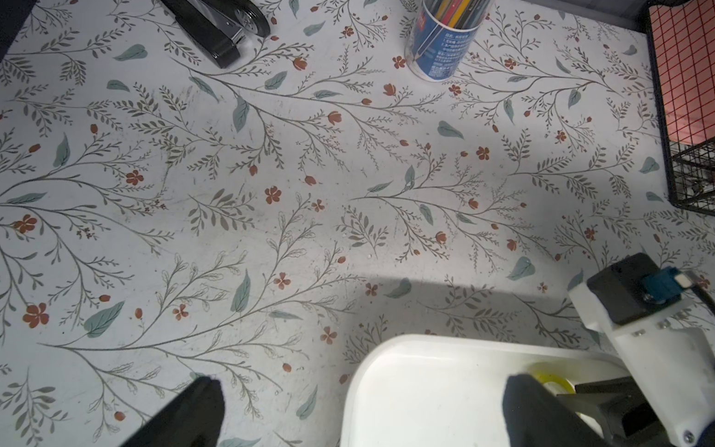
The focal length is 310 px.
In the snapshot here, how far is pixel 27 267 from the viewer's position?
26.4 cm

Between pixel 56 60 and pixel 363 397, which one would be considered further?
pixel 56 60

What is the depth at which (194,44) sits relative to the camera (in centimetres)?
33.1

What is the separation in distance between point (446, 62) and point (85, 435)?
0.450 metres

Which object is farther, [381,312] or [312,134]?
[312,134]

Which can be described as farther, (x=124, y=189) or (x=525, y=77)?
(x=525, y=77)

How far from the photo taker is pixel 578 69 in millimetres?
403

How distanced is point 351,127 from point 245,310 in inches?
8.00

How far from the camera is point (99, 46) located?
1.059ft

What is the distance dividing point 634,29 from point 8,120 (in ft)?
2.547

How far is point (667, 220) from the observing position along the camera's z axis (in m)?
0.361

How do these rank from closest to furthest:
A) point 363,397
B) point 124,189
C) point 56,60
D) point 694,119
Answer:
point 363,397, point 124,189, point 56,60, point 694,119

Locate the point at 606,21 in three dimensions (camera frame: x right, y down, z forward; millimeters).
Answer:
(367, -279, 446)

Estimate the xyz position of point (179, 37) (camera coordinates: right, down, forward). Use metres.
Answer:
(-0.197, -0.193, 0.339)

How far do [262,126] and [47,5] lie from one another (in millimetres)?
261

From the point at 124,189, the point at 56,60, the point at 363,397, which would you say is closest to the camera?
the point at 363,397

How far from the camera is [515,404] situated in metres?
0.091

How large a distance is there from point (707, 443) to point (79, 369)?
41.0 cm

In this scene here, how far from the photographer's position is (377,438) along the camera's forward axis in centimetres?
26.3

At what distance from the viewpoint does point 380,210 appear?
0.318 m

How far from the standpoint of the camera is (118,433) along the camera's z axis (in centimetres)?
24.4

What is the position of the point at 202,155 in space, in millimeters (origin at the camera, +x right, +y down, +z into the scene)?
(-155, -64, 309)

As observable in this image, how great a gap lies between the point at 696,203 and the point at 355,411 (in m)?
0.452
